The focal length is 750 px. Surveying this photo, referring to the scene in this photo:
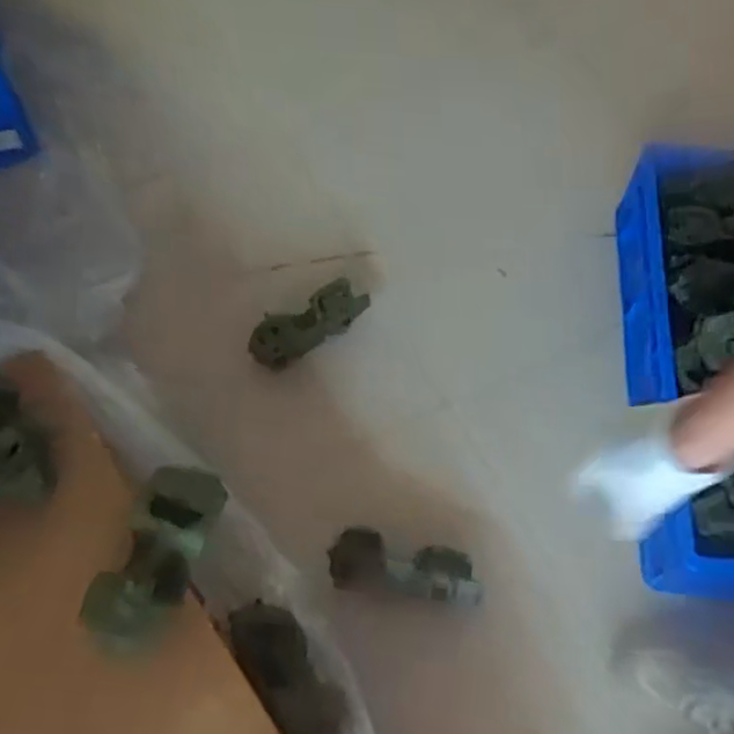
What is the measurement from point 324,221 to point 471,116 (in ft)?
0.961

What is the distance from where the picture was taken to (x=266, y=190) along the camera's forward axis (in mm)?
1273

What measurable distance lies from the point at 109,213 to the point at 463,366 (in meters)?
0.648

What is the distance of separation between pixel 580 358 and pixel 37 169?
0.941 meters

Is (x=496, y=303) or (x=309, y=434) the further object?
(x=496, y=303)

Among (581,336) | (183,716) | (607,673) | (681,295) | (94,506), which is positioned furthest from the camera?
(581,336)

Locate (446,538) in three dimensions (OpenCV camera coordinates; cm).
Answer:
(11.0, 23.9, 103.7)

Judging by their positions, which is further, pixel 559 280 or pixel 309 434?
pixel 559 280

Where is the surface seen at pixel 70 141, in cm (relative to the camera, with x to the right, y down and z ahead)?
(-50.7, -38.4, 127.1)

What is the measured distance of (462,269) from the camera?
1226mm

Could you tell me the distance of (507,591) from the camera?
3.309 feet

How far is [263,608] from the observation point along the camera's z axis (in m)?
0.831

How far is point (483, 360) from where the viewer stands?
119.7 centimetres

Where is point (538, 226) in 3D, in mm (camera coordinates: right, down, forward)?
(281, -230, 1217)

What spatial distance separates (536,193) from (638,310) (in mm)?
257

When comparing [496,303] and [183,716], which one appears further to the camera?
[496,303]

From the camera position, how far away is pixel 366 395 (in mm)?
1159

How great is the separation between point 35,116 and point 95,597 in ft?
2.982

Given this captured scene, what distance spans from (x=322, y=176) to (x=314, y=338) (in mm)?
331

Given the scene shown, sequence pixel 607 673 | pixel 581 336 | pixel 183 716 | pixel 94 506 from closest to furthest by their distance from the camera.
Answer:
pixel 183 716
pixel 94 506
pixel 607 673
pixel 581 336

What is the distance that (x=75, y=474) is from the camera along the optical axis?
81.6 cm

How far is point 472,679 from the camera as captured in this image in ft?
3.118

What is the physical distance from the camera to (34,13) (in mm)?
1303
